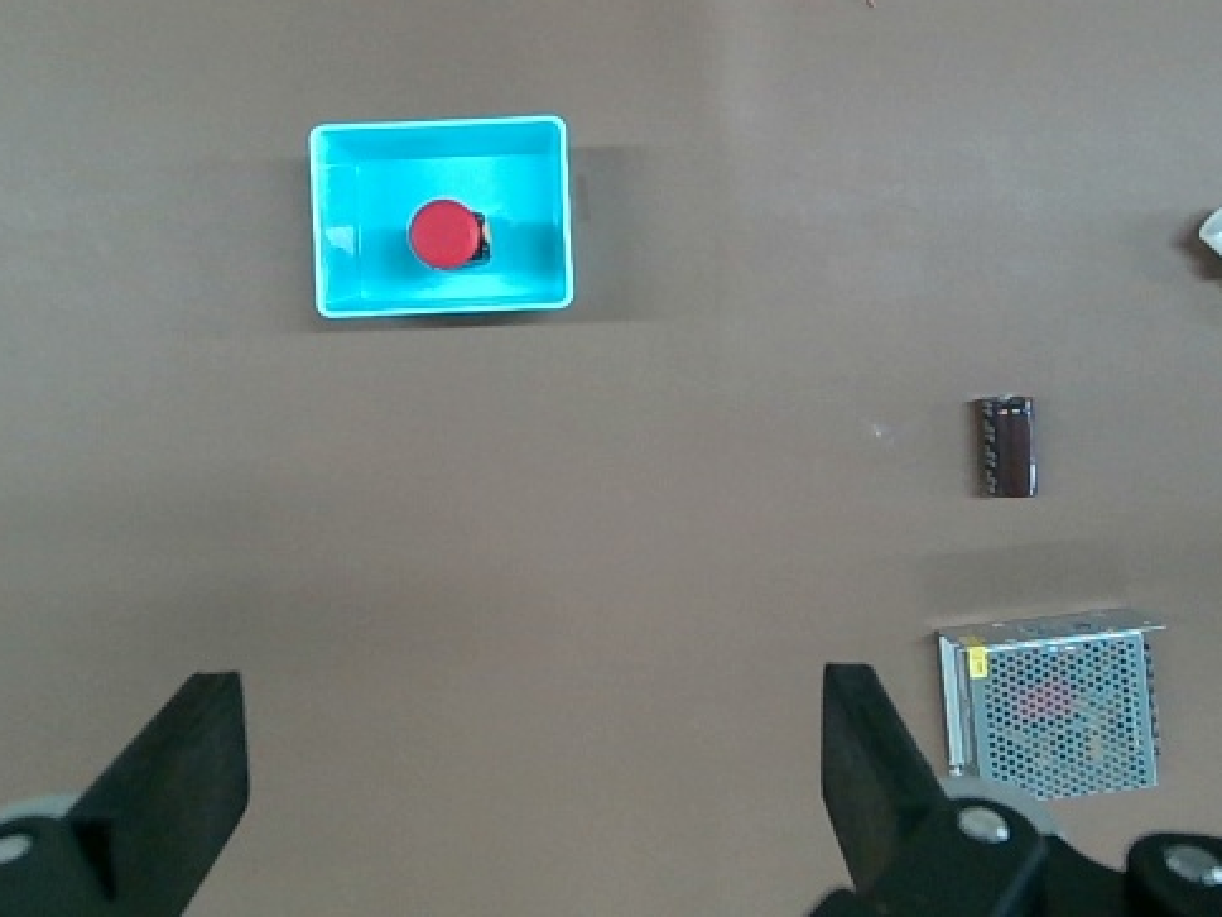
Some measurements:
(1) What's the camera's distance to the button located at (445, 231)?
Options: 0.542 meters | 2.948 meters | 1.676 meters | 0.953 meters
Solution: 0.542 meters
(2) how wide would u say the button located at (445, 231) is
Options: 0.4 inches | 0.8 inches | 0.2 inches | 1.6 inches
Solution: 1.6 inches
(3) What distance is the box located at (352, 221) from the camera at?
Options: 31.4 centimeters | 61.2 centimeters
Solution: 61.2 centimeters
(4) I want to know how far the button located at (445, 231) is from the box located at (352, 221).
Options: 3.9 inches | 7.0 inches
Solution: 3.9 inches
